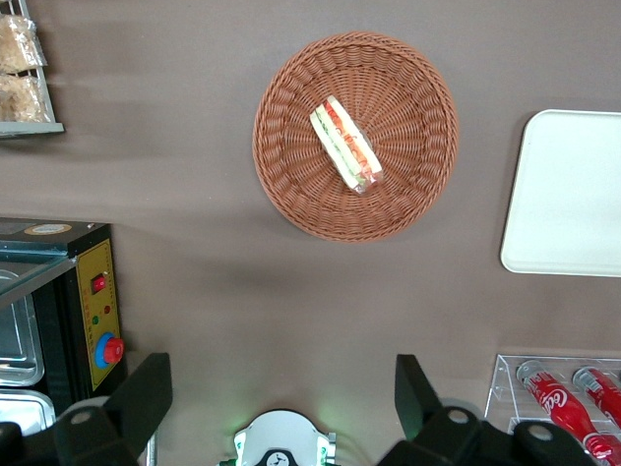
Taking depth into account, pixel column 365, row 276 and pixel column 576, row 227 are 359 mm apart.
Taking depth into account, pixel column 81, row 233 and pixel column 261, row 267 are 283 mm apart.
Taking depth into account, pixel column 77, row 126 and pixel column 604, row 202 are 857 mm apart.
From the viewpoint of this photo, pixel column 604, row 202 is 615 mm away.
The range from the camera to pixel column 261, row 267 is 665 mm.
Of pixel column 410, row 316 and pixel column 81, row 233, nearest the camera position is pixel column 81, row 233.
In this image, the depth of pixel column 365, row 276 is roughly 664 mm.
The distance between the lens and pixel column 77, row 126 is 605 mm.
